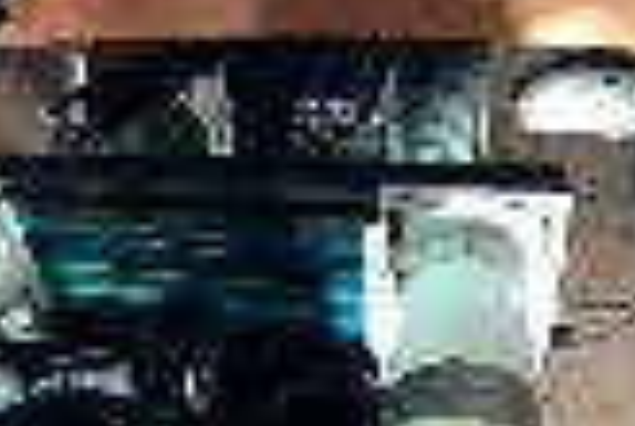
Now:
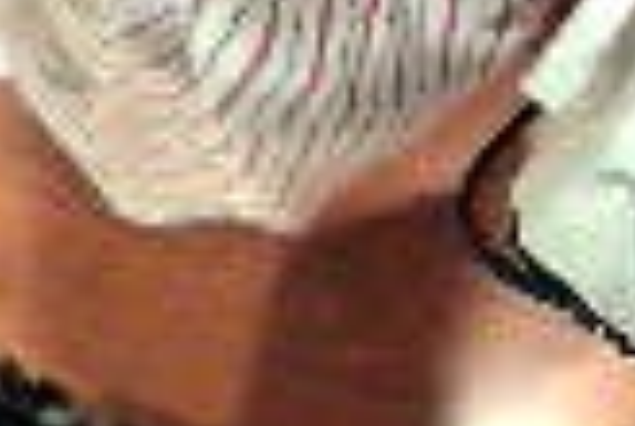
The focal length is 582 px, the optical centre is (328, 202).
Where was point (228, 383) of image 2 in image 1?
out of view
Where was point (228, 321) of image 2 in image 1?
out of view
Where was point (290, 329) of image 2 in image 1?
out of view
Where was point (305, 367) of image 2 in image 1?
out of view
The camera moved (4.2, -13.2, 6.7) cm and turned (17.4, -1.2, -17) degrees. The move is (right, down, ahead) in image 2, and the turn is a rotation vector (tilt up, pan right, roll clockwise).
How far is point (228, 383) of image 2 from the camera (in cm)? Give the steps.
In image 1: out of view, so can't triangulate
Depth ≈ 25.9 cm
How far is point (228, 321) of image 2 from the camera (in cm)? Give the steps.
In image 1: out of view, so can't triangulate
Depth ≈ 25.5 cm
